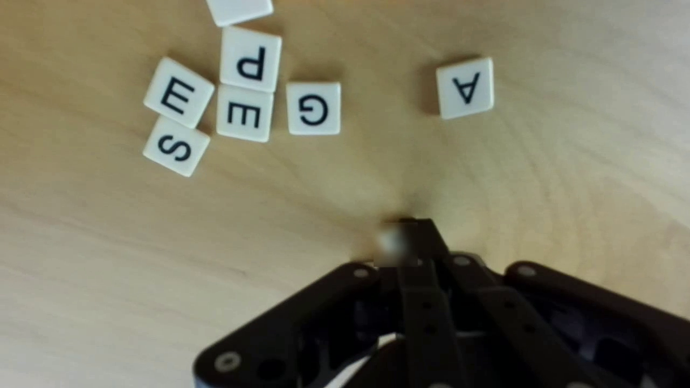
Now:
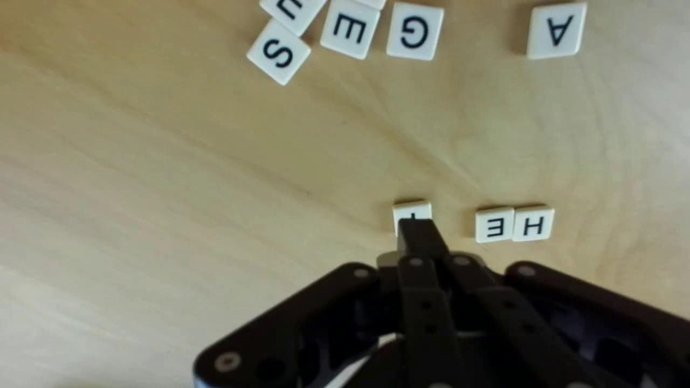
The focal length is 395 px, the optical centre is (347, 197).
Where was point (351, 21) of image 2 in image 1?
[244, 108]
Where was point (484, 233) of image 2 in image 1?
hidden
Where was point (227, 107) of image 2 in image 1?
[138, 203]
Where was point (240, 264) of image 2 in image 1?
[191, 346]
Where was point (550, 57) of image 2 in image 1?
[465, 115]
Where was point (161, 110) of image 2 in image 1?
[70, 214]
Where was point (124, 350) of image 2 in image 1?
out of view
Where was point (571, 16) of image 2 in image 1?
[477, 73]
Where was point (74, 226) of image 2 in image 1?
[11, 332]
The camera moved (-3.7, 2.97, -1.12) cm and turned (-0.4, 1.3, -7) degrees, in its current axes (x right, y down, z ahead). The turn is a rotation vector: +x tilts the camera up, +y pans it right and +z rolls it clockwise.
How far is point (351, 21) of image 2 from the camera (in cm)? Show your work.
In image 1: (244, 108)
Lens distortion: small
Corrected for the turn = (244, 108) rotated by (0.4, -1.3, 7) degrees = (246, 92)
Disparity in x = 246 - 351 = -105 px
Pixels from centre = 246 - 347 = -101 px
Depth = (focal length * move right - pixels from centre * move ahead) / disparity = (395 * (-3.7) - (-101) * (-1.12)) / (-105) = (-1461.5 - 113.12) / (-105) = -1574.62 / (-105) = 15.0 cm
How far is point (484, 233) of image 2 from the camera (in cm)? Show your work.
In image 1: hidden, so can't triangulate
Depth by eye ≈ 20.2 cm
